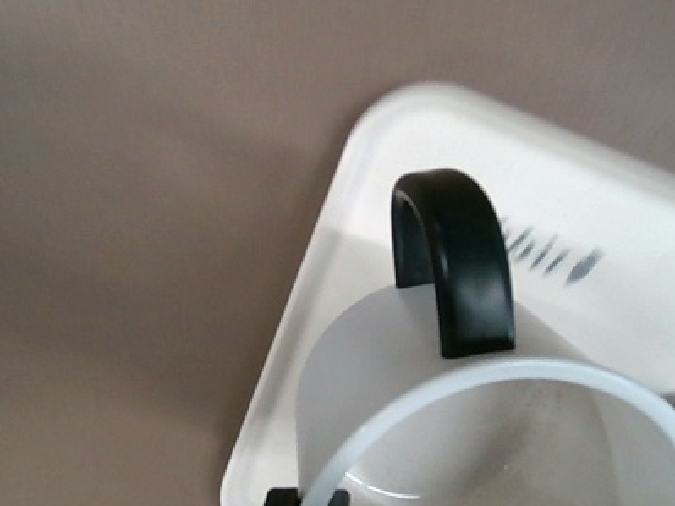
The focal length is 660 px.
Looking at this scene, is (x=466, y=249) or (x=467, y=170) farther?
(x=467, y=170)

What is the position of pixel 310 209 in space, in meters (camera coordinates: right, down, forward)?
(-0.011, -0.018, 0.270)

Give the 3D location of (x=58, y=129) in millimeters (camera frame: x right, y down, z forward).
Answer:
(-110, -49, 264)

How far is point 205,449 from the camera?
292 millimetres

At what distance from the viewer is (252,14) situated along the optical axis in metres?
0.255

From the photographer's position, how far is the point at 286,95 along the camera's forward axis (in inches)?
10.28

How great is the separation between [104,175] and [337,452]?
17.9 centimetres

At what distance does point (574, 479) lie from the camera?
188mm

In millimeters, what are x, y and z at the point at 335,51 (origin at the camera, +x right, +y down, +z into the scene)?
(-1, -77, 258)

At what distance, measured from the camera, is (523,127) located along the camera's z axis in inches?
10.24

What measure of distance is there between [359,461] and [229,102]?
0.145 meters

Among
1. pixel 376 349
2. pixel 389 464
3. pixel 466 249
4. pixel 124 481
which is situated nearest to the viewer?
pixel 466 249

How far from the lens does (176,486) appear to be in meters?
0.296

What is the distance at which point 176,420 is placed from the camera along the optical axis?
0.289 metres

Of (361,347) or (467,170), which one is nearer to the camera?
(361,347)

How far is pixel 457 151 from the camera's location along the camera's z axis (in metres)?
0.260

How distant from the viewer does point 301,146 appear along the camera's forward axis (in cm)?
26.5

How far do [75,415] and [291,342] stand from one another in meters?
0.105

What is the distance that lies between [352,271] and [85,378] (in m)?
0.127

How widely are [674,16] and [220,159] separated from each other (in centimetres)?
18.4

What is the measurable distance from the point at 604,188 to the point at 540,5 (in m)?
0.075

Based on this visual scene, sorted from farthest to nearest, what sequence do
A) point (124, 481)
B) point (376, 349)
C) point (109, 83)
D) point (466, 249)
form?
point (124, 481)
point (109, 83)
point (376, 349)
point (466, 249)
